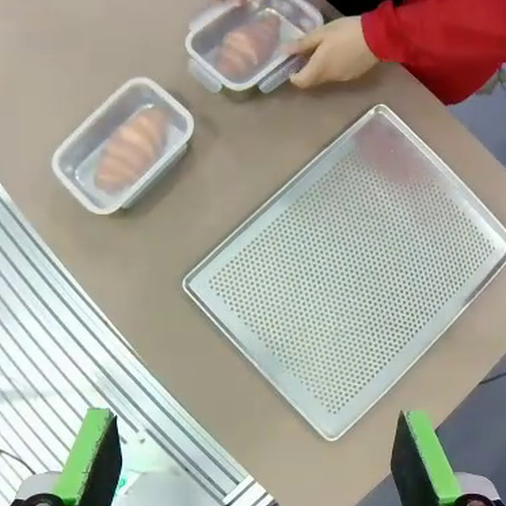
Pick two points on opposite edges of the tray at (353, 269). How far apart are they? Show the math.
Real size ~ 30.8 cm
Opposite edges: (280, 191), (428, 348)
Size in pixels = sqrt((428 - 280)**2 + (348 - 191)**2) = 216 px
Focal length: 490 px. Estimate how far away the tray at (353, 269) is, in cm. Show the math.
Depth = focal length * real size / size in pixels = 490 * 30.8 / 216 = 69.9 cm
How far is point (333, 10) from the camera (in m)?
0.73
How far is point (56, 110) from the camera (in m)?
0.71
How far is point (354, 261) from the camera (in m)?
0.68
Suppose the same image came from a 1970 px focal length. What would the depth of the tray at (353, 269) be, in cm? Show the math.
Depth = focal length * real size / size in pixels = 1970 * 30.8 / 216 = 280.9 cm
